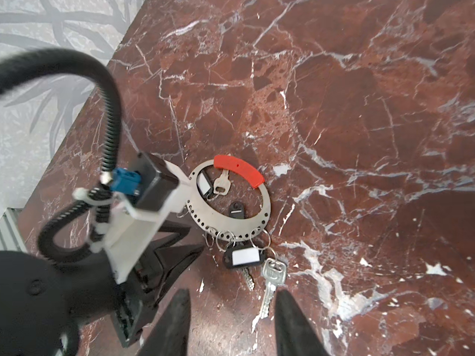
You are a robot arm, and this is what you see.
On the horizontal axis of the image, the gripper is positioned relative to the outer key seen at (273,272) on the left.
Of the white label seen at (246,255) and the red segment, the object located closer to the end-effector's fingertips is the white label.
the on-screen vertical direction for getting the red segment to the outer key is down
